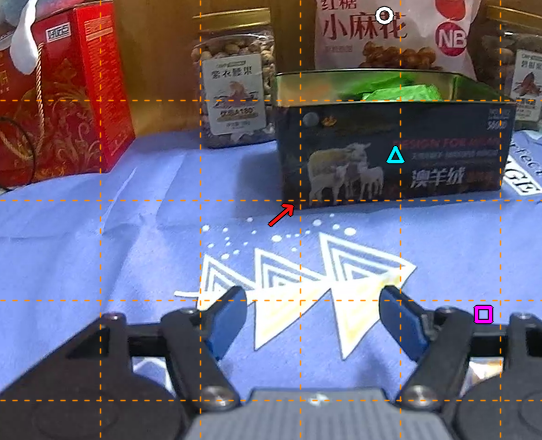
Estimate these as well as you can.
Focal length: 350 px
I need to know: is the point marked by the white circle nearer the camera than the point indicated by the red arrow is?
nope
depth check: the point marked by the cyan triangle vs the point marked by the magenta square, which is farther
the point marked by the cyan triangle
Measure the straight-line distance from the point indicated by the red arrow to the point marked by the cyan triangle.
0.090 m
